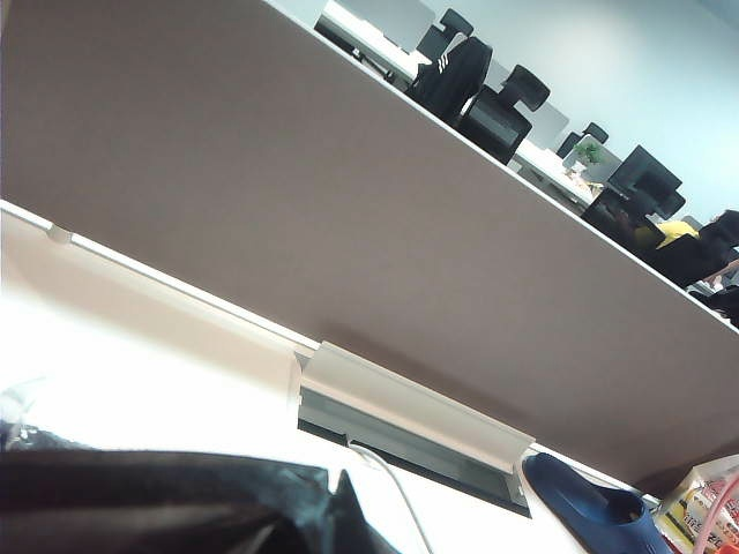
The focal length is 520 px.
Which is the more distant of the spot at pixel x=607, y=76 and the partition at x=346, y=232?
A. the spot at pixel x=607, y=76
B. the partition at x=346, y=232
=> A
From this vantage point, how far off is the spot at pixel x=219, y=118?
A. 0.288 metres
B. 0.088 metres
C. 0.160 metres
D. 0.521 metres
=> D
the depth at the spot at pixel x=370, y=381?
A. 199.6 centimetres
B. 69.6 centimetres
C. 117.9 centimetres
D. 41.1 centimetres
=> B
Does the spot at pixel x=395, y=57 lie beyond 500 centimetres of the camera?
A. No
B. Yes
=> A
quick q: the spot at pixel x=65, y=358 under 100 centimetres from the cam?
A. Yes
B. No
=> A
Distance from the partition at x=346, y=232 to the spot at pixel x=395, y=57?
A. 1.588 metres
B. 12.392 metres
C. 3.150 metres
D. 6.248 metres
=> C
